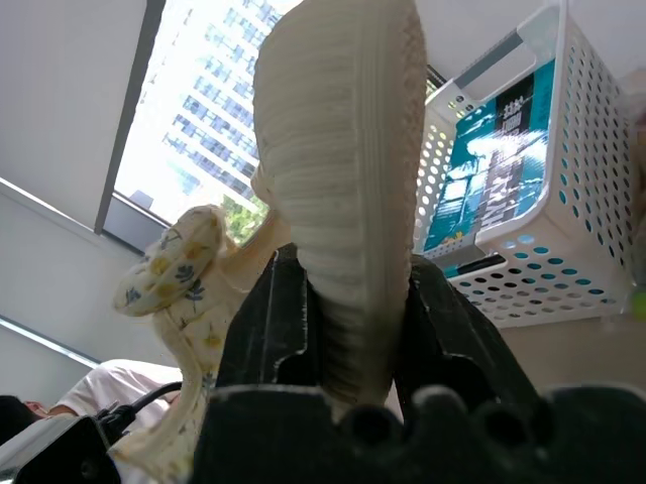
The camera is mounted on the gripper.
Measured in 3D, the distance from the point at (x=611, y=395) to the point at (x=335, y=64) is 6.4 cm.
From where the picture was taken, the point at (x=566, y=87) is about 28.5 cm away.
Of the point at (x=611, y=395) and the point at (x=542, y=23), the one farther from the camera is the point at (x=542, y=23).
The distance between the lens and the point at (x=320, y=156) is 6.4 cm.
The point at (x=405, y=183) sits 6.1 cm from the camera.
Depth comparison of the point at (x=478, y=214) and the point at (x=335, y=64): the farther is the point at (x=478, y=214).
